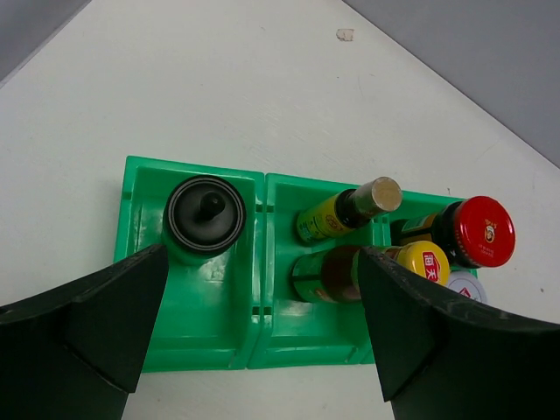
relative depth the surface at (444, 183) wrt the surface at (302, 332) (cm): 11
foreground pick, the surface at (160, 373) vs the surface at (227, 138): surface at (160, 373)
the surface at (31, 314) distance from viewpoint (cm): 7
